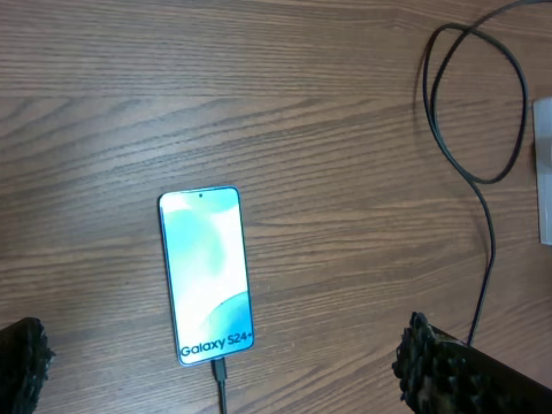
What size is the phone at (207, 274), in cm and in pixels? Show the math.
Physical size: about 15.7 cm
Edge pixels: (198, 190), (216, 358)
Size in the image = sqrt((216 - 198)^2 + (358 - 190)^2) = 169 px
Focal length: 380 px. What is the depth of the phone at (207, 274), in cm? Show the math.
Depth = focal length * physical size / size in the image = 380 * 15.7 / 169 = 35.3 cm
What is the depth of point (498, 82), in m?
0.49
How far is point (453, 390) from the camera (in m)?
0.08
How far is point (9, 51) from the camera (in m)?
0.29
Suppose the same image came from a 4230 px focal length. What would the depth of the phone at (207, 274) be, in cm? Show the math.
Depth = focal length * physical size / size in the image = 4230 * 15.7 / 169 = 393.0 cm
